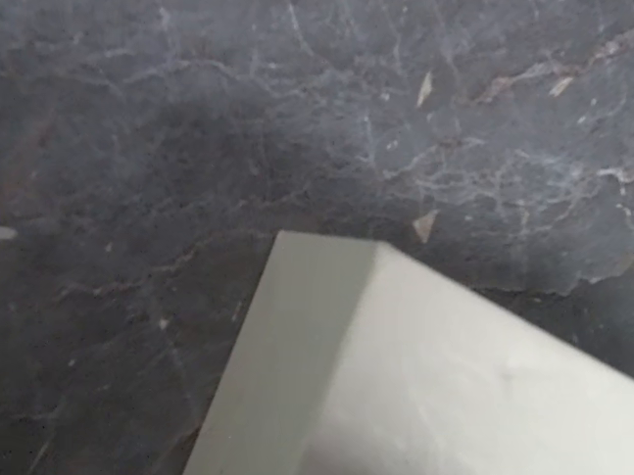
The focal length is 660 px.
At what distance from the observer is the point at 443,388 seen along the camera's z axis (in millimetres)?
86

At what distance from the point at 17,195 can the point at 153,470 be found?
48 millimetres

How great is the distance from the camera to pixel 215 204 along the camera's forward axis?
0.367ft

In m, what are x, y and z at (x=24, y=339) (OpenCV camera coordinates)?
(-0.046, 0.015, 0.099)

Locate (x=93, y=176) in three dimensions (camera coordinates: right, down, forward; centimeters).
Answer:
(-3.6, -0.9, 10.3)

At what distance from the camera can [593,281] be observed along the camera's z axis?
15.0cm

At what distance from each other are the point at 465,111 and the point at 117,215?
0.07m

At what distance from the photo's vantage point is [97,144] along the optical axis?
103mm

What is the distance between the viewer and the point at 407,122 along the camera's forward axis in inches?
5.02

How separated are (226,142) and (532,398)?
61 millimetres

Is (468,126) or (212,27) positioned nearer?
(212,27)

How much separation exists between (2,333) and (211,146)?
0.04 metres

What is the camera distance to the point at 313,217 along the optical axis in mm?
120

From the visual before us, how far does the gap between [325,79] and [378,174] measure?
0.063 ft

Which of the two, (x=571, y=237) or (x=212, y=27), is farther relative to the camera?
(x=571, y=237)

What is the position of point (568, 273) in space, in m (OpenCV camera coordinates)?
(0.053, 0.007, 0.147)

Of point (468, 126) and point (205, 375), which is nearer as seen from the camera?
point (205, 375)

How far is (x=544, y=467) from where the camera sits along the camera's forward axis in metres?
0.09

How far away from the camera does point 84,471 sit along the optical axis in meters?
0.10

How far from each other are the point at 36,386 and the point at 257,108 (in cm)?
5.7

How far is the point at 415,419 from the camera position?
8.4cm
